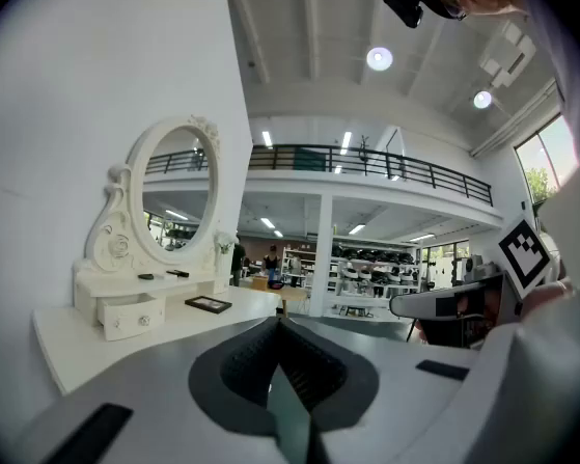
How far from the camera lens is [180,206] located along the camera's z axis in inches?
25.30

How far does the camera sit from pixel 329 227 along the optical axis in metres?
3.075

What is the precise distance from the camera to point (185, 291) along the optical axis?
0.609 meters

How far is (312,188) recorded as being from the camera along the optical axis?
325.9cm

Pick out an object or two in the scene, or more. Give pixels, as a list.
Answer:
- drawer [134, 315]

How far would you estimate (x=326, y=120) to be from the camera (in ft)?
12.919

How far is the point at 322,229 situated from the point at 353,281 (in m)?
1.310

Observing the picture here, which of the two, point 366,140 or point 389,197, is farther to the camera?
point 366,140

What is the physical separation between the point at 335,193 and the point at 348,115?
2.674 metres

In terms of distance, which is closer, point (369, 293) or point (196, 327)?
point (196, 327)

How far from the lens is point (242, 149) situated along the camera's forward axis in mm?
1193

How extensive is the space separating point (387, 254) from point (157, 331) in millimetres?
3771

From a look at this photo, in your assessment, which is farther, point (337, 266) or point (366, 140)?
point (366, 140)

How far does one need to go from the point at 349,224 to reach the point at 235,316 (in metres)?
5.157

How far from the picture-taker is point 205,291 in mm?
682

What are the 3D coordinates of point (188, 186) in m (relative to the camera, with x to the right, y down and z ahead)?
(-0.508, -0.238, 0.682)

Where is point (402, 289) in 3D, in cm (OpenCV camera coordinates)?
(265.6, 130.0, 315.1)

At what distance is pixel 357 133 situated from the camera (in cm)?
409.6
